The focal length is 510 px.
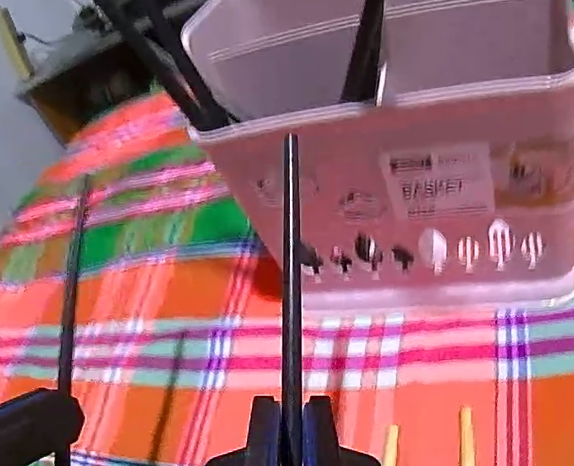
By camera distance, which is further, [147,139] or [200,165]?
[147,139]

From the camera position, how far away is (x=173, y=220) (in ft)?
1.13

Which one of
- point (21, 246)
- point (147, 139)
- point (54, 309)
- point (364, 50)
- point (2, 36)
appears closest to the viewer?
point (364, 50)

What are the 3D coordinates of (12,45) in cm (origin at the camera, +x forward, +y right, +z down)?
(124.0, -77.5, -55.4)

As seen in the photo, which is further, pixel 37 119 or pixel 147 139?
pixel 37 119

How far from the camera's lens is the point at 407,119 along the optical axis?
157 mm

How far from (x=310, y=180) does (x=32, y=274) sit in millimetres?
294

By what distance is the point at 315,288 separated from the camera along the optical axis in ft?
0.79

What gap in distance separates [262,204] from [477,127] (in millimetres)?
91

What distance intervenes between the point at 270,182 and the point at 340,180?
0.091 ft

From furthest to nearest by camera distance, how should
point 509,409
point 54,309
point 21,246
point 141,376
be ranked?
point 21,246 → point 54,309 → point 141,376 → point 509,409

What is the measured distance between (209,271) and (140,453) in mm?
112

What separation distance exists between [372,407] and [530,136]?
0.12m

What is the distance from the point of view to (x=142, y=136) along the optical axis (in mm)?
513

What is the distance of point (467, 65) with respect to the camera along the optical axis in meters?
0.18

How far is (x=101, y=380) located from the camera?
0.26m

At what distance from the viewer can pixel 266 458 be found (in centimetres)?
9.0

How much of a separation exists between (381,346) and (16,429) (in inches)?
6.00

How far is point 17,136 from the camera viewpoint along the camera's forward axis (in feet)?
4.24

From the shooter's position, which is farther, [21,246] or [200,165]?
[21,246]

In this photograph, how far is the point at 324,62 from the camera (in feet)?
0.64

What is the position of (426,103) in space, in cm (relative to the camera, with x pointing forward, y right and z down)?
(15.0, 4.3, -4.1)

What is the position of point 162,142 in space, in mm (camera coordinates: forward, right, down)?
(475, -118, -88)
